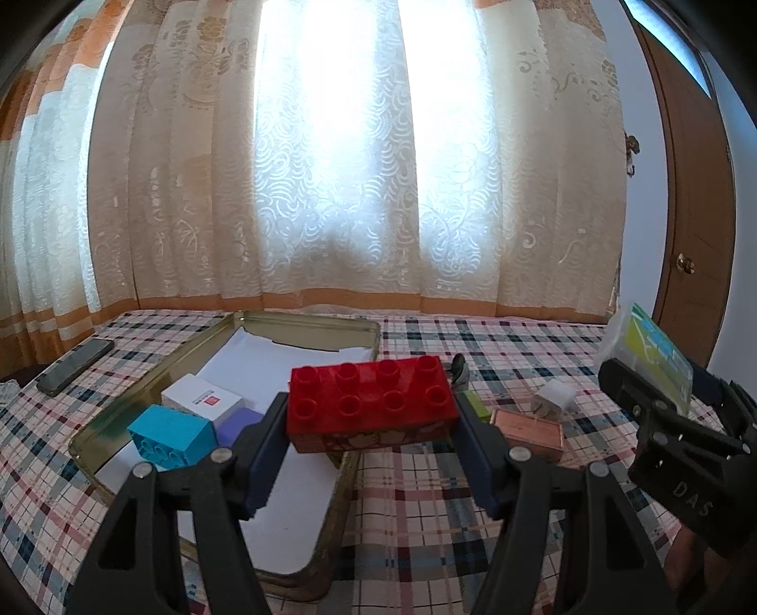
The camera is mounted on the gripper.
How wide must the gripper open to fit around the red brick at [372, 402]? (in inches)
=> approx. 1.3 in
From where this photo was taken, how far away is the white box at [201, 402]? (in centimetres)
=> approx. 20.7 cm
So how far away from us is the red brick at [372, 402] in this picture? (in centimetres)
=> approx. 9.9 cm
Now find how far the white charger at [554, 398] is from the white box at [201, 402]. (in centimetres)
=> approx. 33.1 cm
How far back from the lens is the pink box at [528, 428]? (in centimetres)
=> approx. 21.4 cm
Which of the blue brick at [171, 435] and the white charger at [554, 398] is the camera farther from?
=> the white charger
